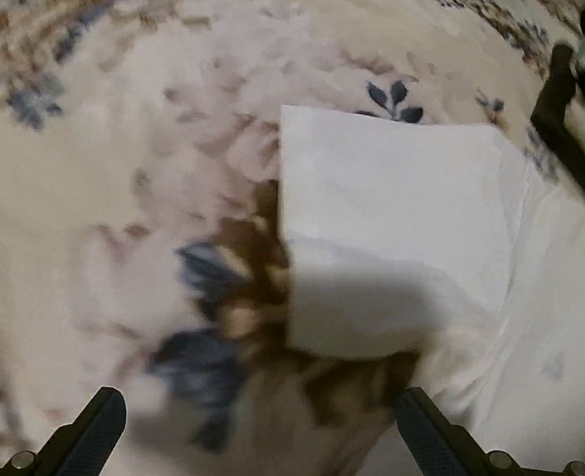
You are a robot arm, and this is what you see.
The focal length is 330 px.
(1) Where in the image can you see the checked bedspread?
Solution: No checked bedspread in view
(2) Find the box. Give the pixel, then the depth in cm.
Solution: No box in this image
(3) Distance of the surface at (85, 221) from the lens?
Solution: 15.6 centimeters
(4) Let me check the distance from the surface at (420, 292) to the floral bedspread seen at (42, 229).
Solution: 20.9 centimeters
